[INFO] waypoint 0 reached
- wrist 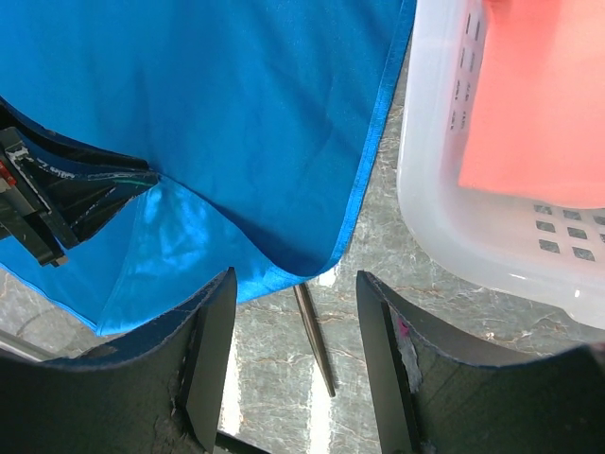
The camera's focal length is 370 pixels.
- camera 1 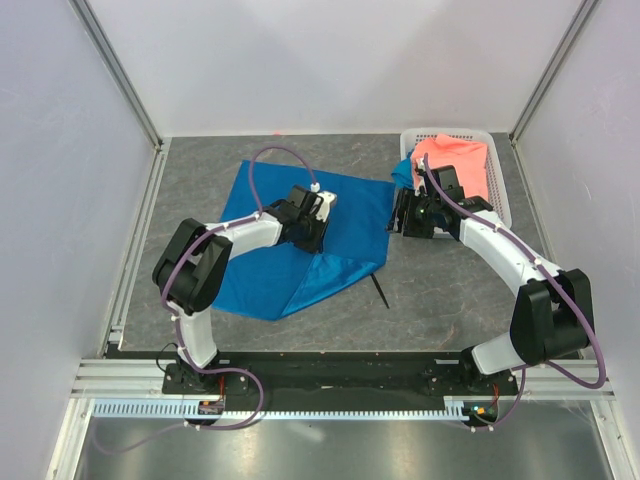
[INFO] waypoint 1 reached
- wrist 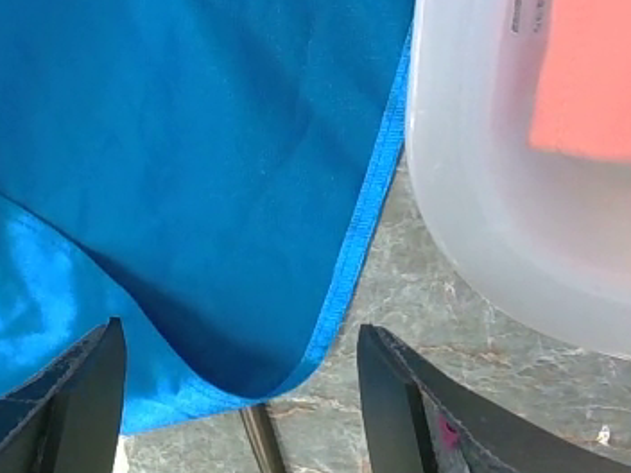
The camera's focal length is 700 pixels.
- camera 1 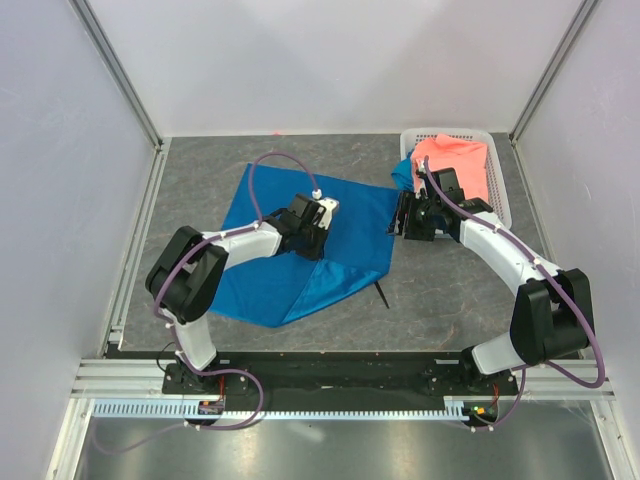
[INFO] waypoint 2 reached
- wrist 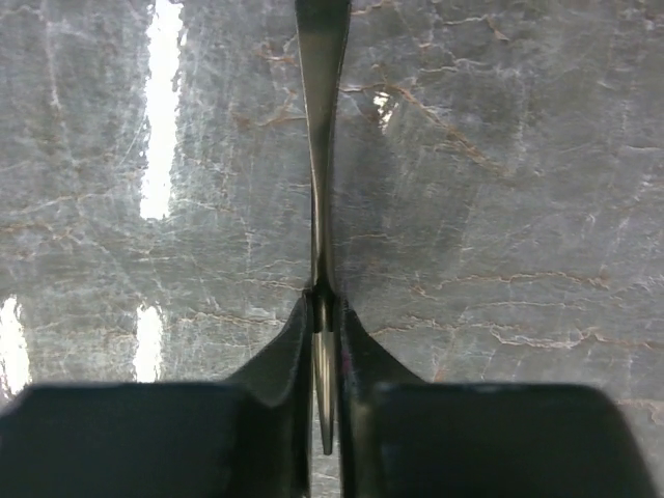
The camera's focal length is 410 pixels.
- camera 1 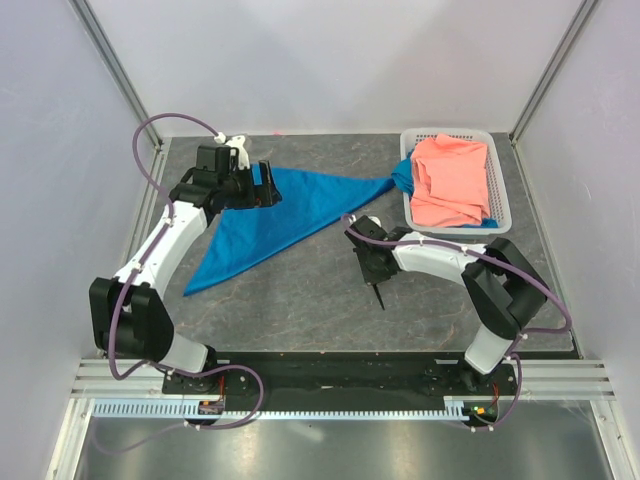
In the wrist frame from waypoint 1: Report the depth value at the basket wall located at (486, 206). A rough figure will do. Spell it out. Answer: Thirteen centimetres
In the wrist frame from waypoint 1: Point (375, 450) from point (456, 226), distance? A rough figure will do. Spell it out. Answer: Four centimetres
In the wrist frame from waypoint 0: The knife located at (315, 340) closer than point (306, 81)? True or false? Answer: False
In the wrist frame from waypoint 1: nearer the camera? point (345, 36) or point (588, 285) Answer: Point (588, 285)
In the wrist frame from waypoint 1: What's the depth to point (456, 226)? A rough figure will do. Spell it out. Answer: Thirteen centimetres
